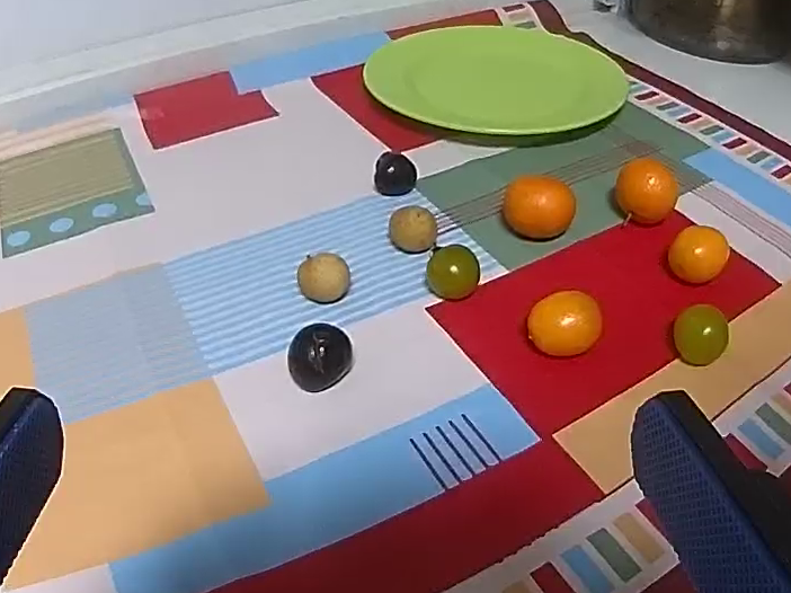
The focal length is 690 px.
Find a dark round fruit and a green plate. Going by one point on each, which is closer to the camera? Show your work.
Dark round fruit: pixel (320, 356), depth ≈ 30.2 cm
Green plate: pixel (477, 81), depth ≈ 58.1 cm
Depths: 30.2 < 58.1
Closer: dark round fruit
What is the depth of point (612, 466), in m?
0.26
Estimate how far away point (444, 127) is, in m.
0.49
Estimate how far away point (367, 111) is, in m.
0.56
